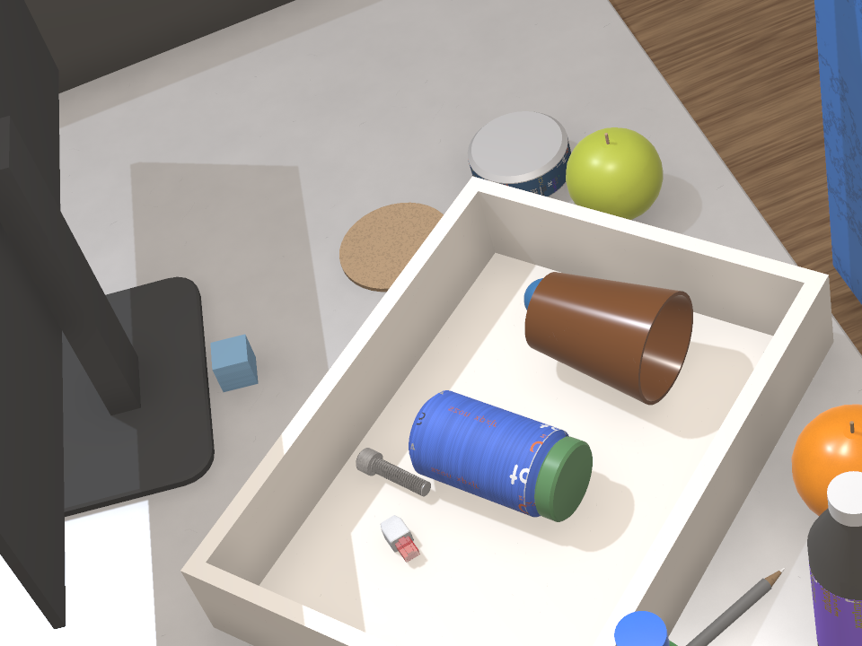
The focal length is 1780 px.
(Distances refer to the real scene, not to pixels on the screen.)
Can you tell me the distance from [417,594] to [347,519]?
89mm

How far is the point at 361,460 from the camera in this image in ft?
4.315

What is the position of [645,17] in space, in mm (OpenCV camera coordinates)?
(326, -465, 2704)

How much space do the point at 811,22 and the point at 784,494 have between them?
59.82 inches

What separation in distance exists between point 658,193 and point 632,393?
0.701ft

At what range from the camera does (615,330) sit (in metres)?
1.265

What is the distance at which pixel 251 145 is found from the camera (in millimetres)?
1603

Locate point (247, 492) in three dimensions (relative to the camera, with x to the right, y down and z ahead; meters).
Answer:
(-0.129, 0.119, 1.248)

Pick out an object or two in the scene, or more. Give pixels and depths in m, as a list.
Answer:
- bolt (390, 472): 1.306 m
- plug (400, 537): 1.266 m

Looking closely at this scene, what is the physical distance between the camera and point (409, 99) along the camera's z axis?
1598 millimetres

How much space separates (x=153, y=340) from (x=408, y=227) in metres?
0.230

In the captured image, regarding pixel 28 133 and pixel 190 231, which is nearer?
pixel 28 133

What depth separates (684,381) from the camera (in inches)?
51.94

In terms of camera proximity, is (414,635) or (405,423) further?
(405,423)

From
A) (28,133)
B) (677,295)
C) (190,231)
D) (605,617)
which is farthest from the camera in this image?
(190,231)

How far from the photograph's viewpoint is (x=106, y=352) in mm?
1358

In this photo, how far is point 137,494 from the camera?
1.358m

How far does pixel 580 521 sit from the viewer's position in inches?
49.53
